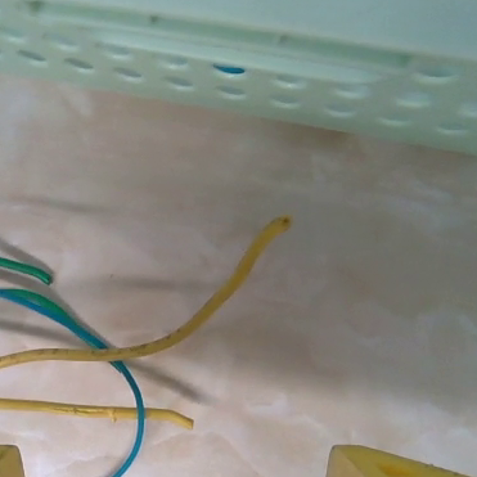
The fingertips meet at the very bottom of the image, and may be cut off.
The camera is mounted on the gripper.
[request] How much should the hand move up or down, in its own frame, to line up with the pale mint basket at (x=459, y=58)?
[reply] For the arm to point straight at the pale mint basket at (x=459, y=58), its up/down shift in gripper coordinates is 7.0 centimeters up.
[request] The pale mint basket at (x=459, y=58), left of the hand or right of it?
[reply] With the gripper as reference, the pale mint basket at (x=459, y=58) sits to the right.
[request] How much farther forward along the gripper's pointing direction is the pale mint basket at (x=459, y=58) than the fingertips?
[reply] Projected onto the approach axis, the distance from the fingertips to the pale mint basket at (x=459, y=58) comes to 1.4 centimeters.
